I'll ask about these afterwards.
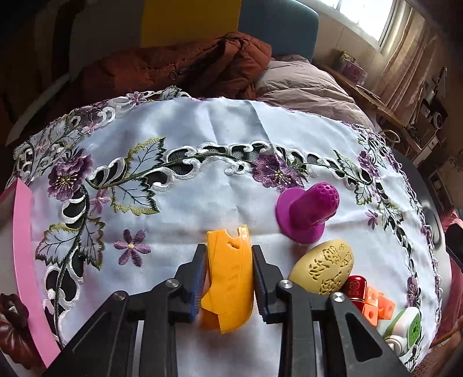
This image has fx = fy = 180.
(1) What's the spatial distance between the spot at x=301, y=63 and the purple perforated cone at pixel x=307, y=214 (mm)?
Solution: 657 millimetres.
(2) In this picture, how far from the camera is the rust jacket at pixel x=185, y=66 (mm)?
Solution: 353 millimetres.
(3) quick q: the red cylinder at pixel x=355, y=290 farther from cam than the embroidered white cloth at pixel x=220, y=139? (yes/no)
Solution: No.
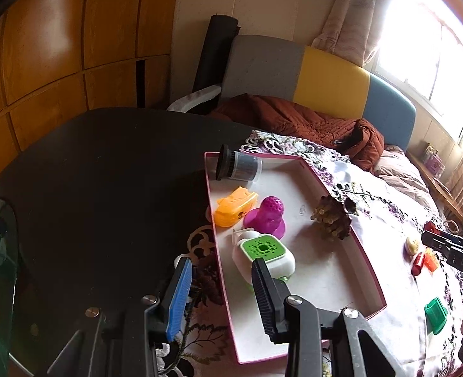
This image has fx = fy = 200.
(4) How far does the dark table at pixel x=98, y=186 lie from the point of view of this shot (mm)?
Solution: 271 millimetres.
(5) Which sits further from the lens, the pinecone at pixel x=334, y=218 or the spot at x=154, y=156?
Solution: The spot at x=154, y=156.
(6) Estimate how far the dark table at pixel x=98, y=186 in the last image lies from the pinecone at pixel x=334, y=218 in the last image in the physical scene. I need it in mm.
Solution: 355 millimetres.
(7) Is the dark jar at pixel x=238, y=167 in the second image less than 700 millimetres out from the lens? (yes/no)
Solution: Yes.
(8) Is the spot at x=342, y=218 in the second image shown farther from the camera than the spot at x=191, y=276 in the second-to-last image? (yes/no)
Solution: Yes.
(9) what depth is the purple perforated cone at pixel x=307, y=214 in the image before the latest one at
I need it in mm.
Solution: 134 millimetres.
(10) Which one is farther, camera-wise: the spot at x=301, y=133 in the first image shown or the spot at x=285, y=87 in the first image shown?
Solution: The spot at x=285, y=87 in the first image shown.
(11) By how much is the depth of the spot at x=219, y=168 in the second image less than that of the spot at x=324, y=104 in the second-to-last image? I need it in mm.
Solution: 63 millimetres.
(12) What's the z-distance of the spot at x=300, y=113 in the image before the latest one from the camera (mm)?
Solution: 269 millimetres.
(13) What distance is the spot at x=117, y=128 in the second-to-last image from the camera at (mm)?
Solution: 176 millimetres.
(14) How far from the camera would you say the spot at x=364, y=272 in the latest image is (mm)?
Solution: 194 millimetres.
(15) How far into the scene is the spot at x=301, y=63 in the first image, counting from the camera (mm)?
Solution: 469 millimetres.
